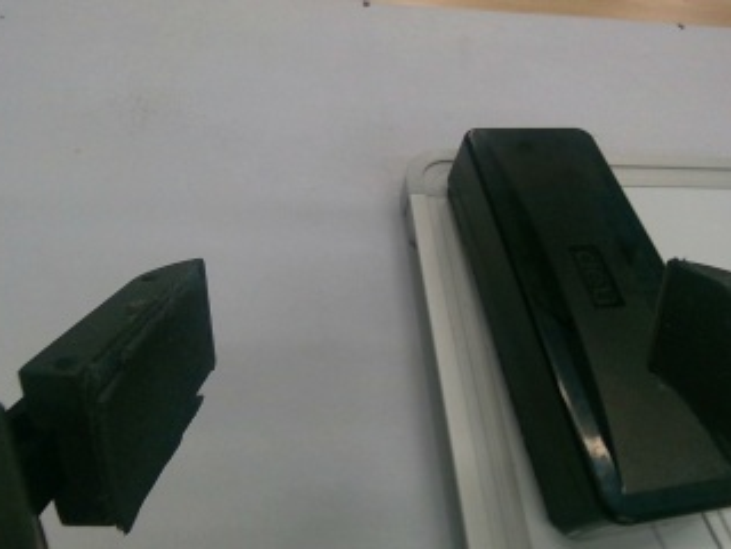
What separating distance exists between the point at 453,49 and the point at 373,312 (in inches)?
6.81

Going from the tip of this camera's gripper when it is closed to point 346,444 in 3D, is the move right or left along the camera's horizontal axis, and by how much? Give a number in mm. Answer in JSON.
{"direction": "left", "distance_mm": 19}

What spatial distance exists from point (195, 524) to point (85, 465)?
80mm

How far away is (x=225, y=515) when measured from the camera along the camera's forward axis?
0.131 metres

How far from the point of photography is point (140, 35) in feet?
0.807

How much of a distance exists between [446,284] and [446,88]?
12.6cm

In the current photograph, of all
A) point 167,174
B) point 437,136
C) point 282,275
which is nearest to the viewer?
point 282,275

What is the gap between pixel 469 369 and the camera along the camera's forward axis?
15.1cm

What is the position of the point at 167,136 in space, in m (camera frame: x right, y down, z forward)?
(-0.082, -0.058, 0.209)

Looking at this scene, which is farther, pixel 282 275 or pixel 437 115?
pixel 437 115

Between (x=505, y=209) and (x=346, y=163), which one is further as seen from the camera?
(x=346, y=163)

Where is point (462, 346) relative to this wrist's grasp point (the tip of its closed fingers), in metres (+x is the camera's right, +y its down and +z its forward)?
(0.018, 0.021, 0.044)

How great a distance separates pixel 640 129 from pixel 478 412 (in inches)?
7.26

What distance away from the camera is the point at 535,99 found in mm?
250

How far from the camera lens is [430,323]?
158mm

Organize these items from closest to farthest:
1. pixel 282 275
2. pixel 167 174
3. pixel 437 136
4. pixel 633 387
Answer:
pixel 633 387
pixel 282 275
pixel 167 174
pixel 437 136

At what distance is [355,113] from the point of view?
0.750 ft

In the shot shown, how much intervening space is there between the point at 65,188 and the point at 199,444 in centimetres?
11.4

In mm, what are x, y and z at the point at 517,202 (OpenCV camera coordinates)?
(48, -23, 156)

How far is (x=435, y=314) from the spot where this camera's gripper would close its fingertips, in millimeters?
51

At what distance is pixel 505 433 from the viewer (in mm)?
141

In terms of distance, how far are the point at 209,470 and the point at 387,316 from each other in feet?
0.236

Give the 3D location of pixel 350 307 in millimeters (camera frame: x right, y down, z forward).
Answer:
(-5, 11, 171)

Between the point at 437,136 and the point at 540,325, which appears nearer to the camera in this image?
the point at 540,325

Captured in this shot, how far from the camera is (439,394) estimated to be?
0.510 ft

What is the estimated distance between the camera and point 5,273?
16.6 cm

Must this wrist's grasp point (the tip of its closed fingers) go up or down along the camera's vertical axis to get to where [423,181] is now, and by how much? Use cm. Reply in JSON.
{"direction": "up", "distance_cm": 3.8}
